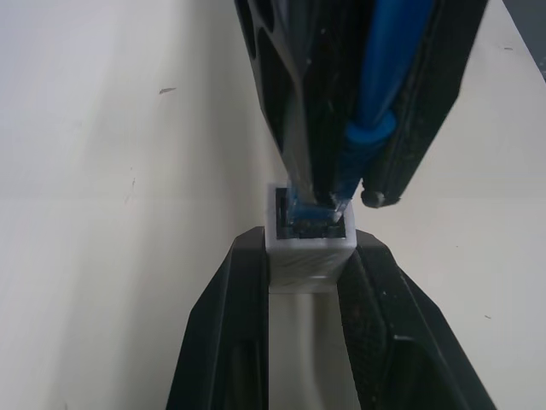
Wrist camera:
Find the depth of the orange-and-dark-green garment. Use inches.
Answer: I don't see any orange-and-dark-green garment in this image.
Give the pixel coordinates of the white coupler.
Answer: <309, 257>
